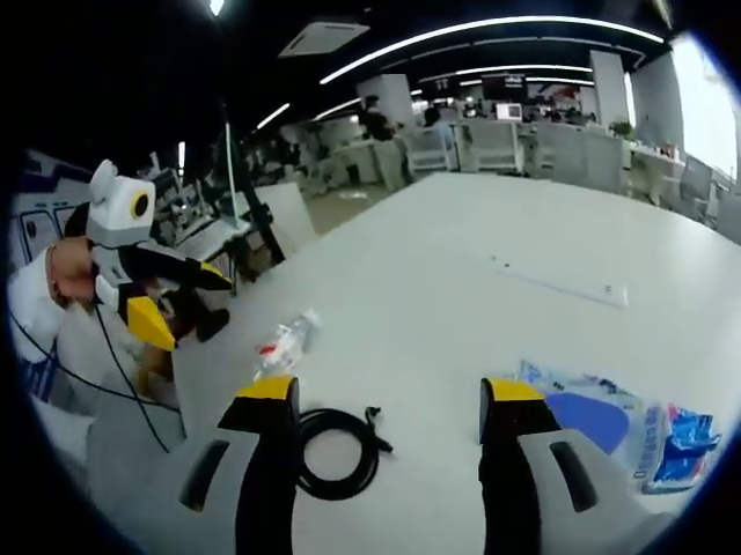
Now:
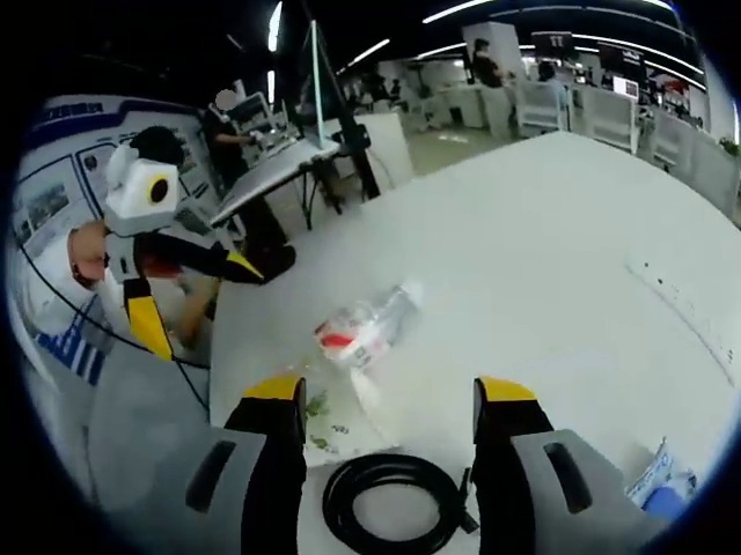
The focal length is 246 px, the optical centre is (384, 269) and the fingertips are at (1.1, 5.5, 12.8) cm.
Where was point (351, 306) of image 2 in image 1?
[274, 330]
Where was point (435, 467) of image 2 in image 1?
[348, 414]
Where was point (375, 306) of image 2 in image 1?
[288, 327]
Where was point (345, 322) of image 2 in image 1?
[272, 338]
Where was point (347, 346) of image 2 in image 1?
[274, 351]
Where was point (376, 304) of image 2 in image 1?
[289, 326]
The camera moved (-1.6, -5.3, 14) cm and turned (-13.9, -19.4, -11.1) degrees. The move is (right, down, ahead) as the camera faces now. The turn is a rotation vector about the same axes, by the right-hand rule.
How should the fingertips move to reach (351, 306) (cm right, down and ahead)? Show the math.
Same point in image 1: (274, 330)
Lens distortion: too large to triangulate
Depth by eye ≈ 23.0 cm
Right of the camera = (x − centre x) × depth ÷ focal length = (351 − 384) × 23.0 ÷ 246 = -3.1 cm
Down from the camera = (y − centre y) × depth ÷ focal length = (306 − 269) × 23.0 ÷ 246 = 3.5 cm
Offset = (right, down, depth) − fingertips = (-3.1, 3.5, 23.0) − (1.1, 5.5, 12.8) = (-4.2, -2.0, 10.2) cm
Between the fingers? no
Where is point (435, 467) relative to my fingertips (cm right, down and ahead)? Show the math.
Same point in image 1: (348, 414)
Lens distortion: too large to triangulate
Depth by eye ≈ 13.8 cm
Right of the camera ≈ 3.9 cm
Down from the camera ≈ 15.1 cm
Offset = (right, down, depth) − fingertips = (3.9, 15.1, 13.8) − (1.1, 5.5, 12.8) = (2.8, 9.6, 1.0) cm
Between the fingers? no
